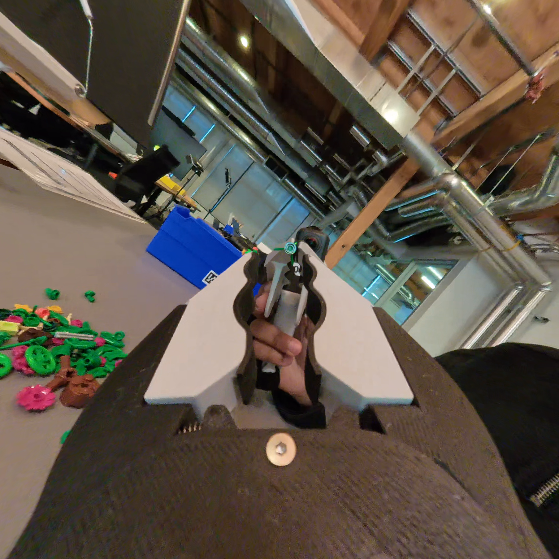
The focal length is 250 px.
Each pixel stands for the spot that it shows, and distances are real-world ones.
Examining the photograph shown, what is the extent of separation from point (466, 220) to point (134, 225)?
10.123ft

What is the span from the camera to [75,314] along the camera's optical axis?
207mm

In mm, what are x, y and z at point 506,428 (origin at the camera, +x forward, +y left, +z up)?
(250, -234, -153)

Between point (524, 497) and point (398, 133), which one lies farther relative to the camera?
point (398, 133)

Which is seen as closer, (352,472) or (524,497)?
(352,472)

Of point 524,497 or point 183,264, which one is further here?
point 183,264

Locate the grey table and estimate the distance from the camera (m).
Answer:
(68, 239), 0.300 m

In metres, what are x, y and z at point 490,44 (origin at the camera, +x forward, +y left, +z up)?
(2.096, -1.821, 2.026)

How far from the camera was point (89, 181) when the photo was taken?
0.610 metres

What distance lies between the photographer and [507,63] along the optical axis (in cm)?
211.6

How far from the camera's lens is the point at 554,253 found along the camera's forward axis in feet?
8.445

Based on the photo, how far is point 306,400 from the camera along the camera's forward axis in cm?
29.0

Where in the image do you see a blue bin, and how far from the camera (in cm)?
(187, 249), 47.7 cm

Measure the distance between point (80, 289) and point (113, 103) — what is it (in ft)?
0.813

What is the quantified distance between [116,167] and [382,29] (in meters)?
2.712

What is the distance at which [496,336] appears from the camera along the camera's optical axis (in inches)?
101.22

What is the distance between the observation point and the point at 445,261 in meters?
3.317

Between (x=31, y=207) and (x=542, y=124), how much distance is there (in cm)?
358.2

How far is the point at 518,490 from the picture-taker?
0.207m
